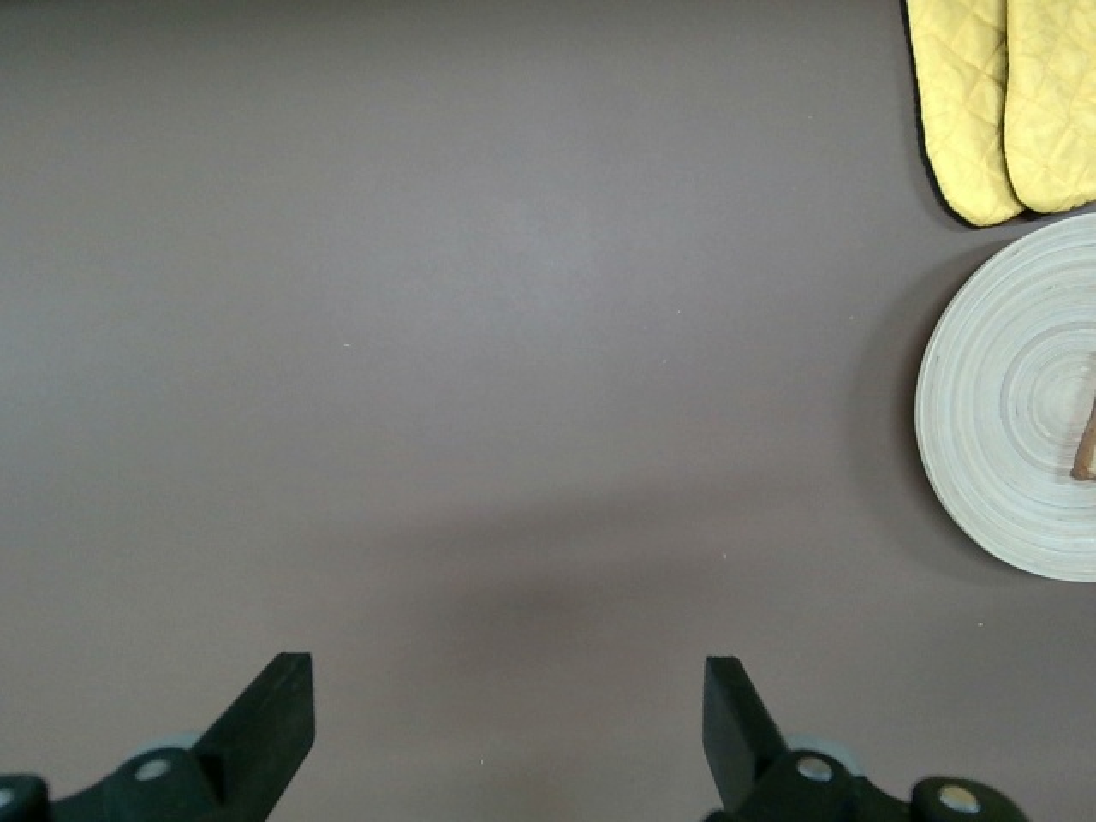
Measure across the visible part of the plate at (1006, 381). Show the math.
True size ≈ 26.0 cm
Edge pixels: (1005, 249), (1005, 560)
Size in pixels = 560 - 249 = 311 px
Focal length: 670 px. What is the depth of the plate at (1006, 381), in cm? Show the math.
Distance from the camera = focal length × true size / size in pixels = 670 × 26.0 / 311 = 56.0 cm
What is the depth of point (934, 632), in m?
0.581
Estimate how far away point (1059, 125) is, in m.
0.524
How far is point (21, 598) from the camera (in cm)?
57.6
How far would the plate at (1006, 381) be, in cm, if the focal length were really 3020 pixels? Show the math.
Distance from the camera = focal length × true size / size in pixels = 3020 × 26.0 / 311 = 252.5 cm
